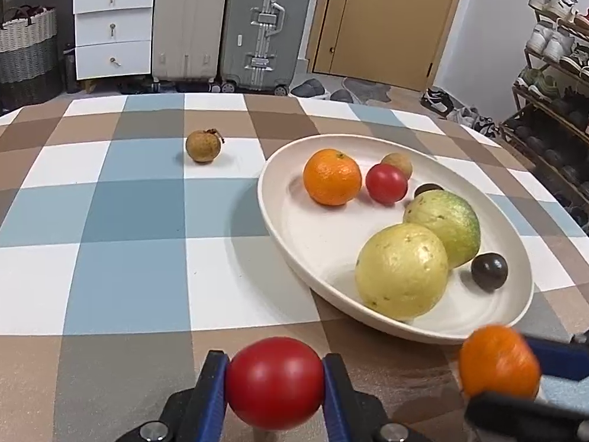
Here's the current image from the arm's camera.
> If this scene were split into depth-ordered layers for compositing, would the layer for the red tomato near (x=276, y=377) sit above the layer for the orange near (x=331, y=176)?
Yes
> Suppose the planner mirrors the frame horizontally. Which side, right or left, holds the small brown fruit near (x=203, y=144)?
Right
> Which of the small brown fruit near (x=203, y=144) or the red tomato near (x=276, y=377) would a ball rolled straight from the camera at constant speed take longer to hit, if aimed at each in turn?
The small brown fruit
